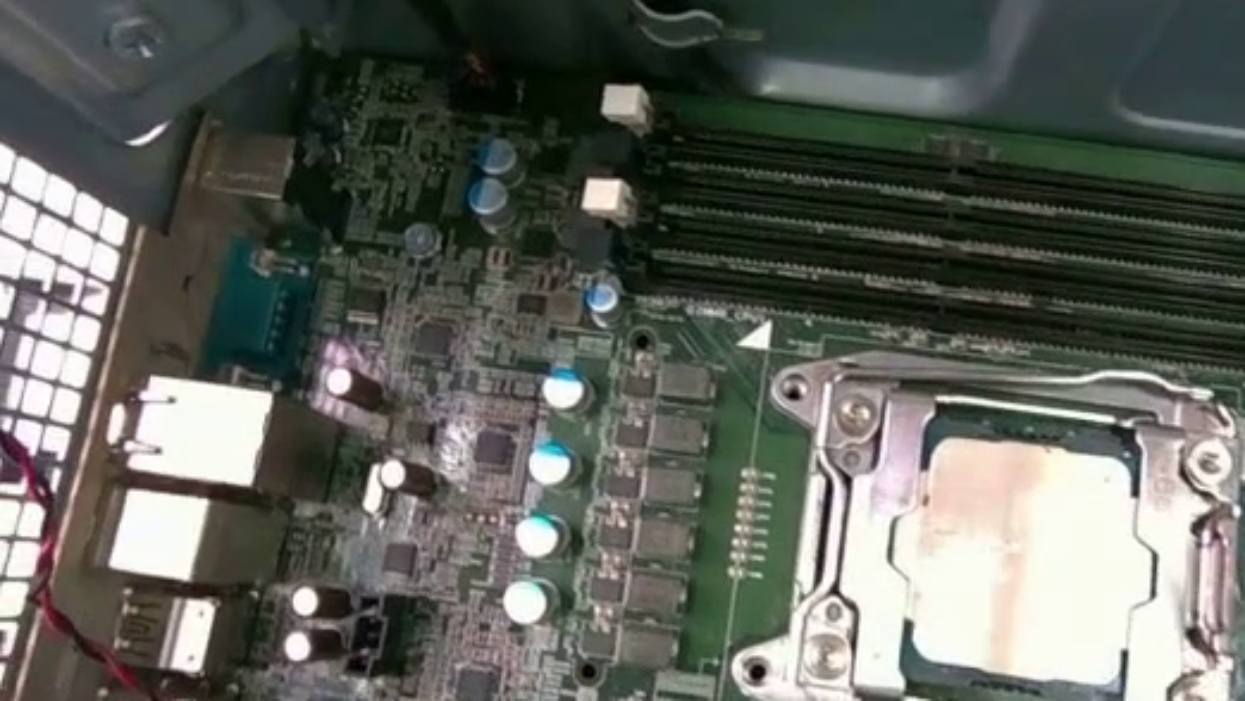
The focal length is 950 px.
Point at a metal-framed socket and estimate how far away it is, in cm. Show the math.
Position in the image: (833, 544)
Edge pixels: (800, 555), (1235, 585)
Apparent size = sqrt((1235 - 800)**2 + (585 - 555)**2) = 436 px
Physical size ~ 8.4 cm
Depth = focal length * physical size / apparent size = 950 * 8.4 / 436 = 18.3 cm
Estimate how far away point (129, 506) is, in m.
0.162
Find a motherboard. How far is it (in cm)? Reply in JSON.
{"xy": [688, 494], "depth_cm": 18.4}
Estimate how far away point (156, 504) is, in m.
0.162
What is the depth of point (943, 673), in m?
0.179
